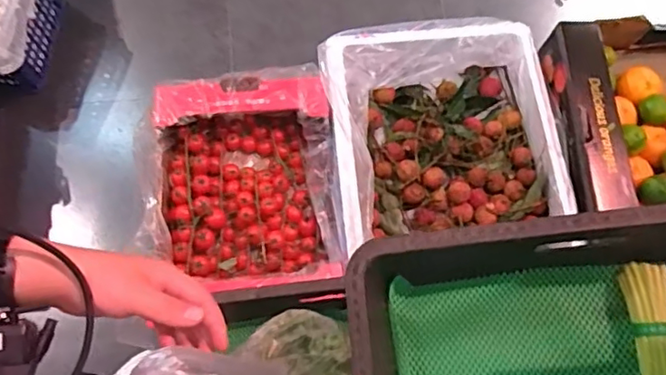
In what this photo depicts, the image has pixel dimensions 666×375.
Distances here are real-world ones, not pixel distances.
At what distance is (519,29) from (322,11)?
2.902ft

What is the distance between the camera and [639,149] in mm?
934

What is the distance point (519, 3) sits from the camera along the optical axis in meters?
1.78

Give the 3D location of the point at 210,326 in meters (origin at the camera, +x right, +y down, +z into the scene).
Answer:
(-0.104, 0.118, 0.504)

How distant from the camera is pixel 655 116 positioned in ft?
3.14

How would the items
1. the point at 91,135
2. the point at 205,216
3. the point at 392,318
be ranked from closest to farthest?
the point at 392,318 < the point at 205,216 < the point at 91,135

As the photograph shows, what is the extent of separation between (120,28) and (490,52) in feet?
4.18

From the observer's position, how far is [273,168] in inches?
39.34

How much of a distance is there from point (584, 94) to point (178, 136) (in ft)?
2.19

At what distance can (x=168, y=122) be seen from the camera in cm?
95.5

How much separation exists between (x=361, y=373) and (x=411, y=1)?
56.20 inches

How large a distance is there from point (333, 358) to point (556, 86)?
2.111 ft

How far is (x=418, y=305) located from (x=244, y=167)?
1.791ft

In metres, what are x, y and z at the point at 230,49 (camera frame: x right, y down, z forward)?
(-0.301, -0.406, 1.709)

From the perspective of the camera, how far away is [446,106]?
985 millimetres

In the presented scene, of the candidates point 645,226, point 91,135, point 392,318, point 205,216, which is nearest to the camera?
point 645,226

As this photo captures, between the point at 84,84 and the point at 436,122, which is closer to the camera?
the point at 436,122

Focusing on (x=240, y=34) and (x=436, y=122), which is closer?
(x=436, y=122)

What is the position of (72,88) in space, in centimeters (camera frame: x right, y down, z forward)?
(-76.7, -29.2, 171.1)

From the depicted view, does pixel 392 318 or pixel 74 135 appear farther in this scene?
pixel 74 135

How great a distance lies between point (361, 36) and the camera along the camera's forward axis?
3.250 feet

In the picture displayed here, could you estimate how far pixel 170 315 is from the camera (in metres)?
0.47

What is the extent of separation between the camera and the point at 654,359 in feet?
1.62
